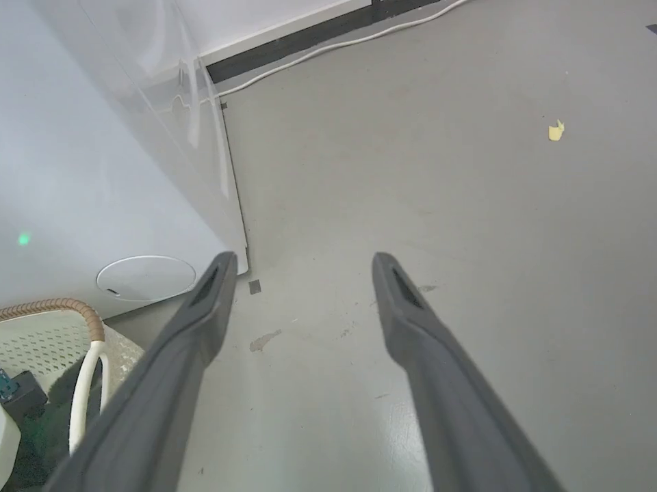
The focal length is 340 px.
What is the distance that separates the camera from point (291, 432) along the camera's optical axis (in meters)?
0.38

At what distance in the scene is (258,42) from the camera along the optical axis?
0.71 m

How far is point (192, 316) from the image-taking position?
0.08 meters

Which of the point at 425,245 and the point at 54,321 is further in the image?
the point at 425,245

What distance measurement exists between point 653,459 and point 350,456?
287 millimetres

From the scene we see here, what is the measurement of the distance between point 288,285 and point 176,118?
256 millimetres

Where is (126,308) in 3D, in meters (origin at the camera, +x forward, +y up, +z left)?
(0.439, -0.087, 0.281)

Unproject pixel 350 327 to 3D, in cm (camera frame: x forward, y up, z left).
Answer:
(43.2, -10.4, -2.7)

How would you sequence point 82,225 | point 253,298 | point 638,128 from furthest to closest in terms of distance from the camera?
point 638,128
point 253,298
point 82,225

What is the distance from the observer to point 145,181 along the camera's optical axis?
0.894ft

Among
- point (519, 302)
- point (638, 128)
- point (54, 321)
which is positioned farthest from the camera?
point (638, 128)

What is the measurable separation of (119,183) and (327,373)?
0.31 meters

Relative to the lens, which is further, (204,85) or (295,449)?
(204,85)

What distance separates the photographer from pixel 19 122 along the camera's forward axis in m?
0.20

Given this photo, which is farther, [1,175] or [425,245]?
[425,245]

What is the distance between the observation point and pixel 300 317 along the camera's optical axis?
447 millimetres

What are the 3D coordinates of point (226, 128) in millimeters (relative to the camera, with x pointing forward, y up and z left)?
(657, 238, 206)

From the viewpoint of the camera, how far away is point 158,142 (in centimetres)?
26.7

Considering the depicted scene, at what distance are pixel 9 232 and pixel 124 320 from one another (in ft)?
0.76

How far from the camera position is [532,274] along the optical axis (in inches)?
17.07

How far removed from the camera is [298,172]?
57.1cm

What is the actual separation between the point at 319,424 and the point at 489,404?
36.0 centimetres

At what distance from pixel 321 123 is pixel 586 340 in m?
0.50
